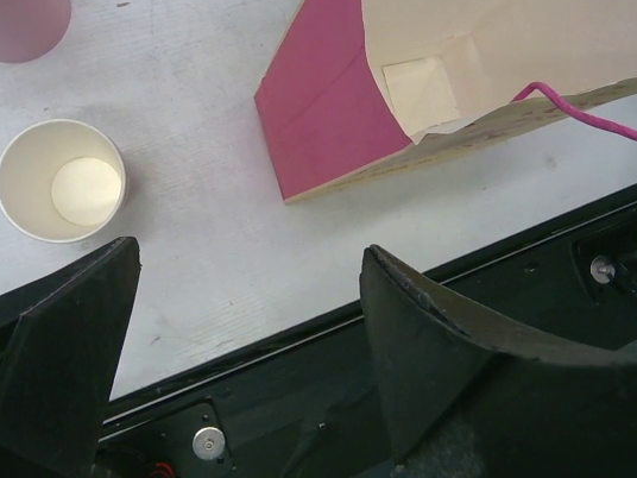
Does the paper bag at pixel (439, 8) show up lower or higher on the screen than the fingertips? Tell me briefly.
In the camera image, the paper bag at pixel (439, 8) appears higher than the fingertips.
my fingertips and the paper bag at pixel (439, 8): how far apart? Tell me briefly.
About 318 mm straight-line.
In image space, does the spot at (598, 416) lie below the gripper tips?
Yes.
